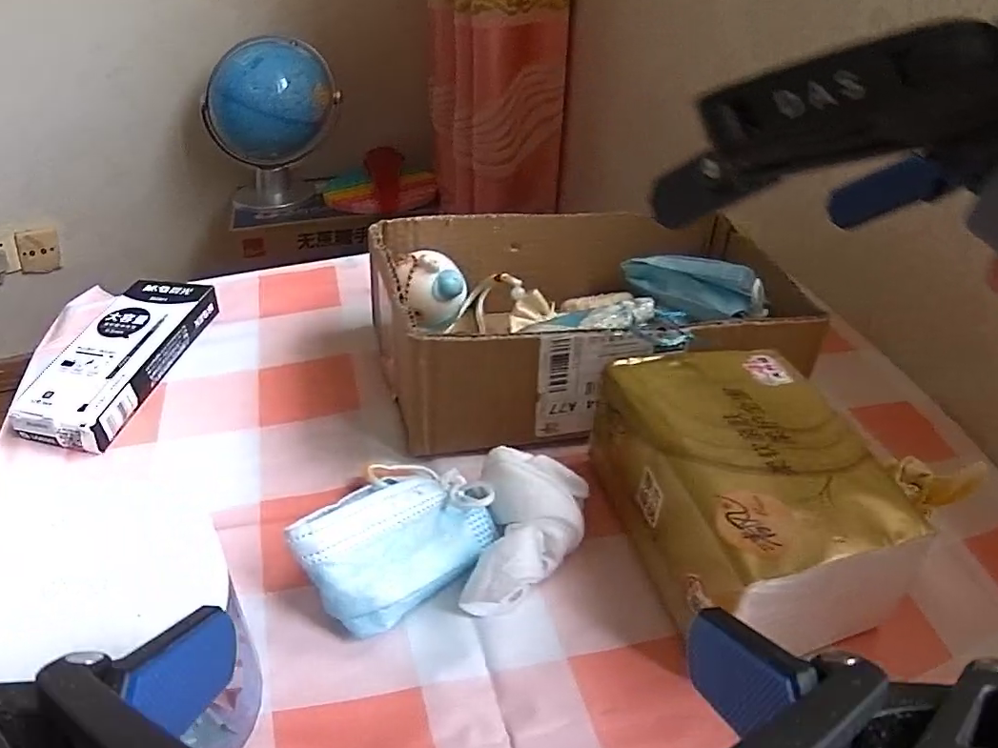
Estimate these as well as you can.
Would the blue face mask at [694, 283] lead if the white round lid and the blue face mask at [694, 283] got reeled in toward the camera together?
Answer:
no
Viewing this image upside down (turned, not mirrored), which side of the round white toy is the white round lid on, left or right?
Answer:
right
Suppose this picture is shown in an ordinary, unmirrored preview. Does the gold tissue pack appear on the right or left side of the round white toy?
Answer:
right
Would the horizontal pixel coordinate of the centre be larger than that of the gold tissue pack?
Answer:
no
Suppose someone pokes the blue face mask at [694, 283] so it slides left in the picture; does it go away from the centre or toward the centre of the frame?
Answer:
toward the centre
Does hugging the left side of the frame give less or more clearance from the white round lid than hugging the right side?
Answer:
less
